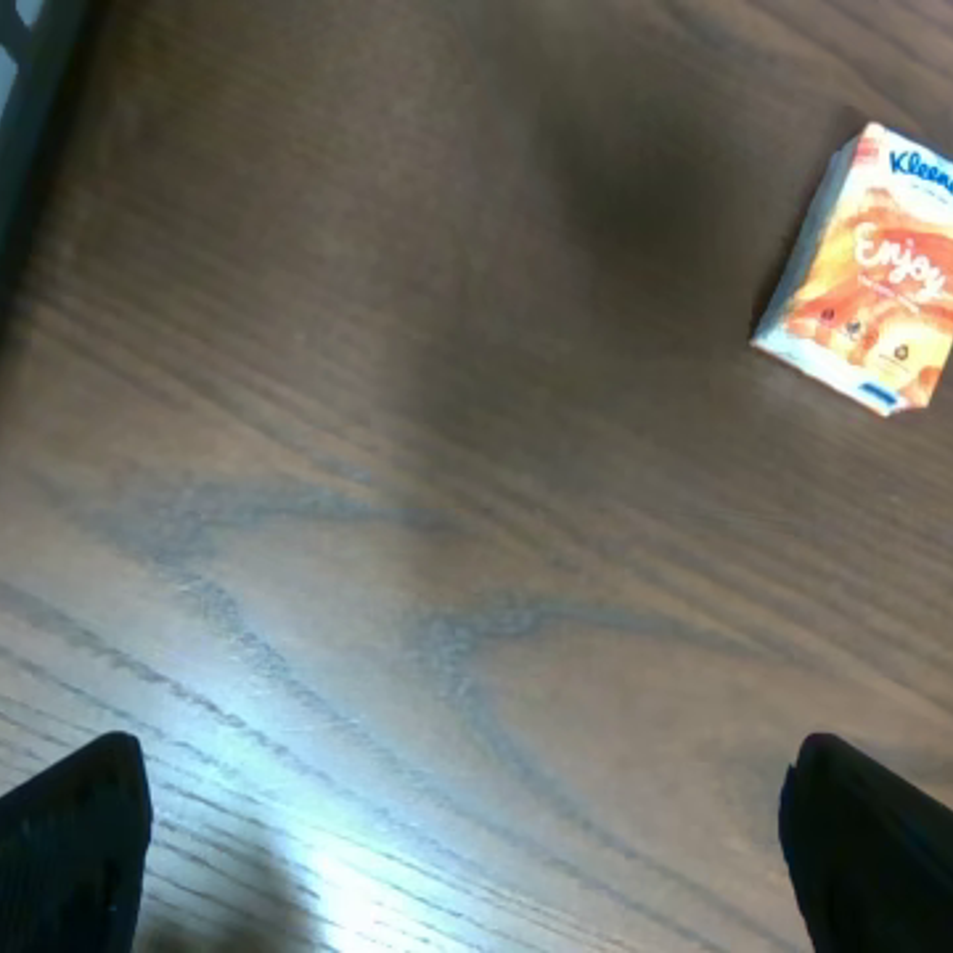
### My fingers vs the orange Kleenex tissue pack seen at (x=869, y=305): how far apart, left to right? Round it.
Right by 5 inches

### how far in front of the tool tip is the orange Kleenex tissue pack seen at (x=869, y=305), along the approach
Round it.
About 7 inches

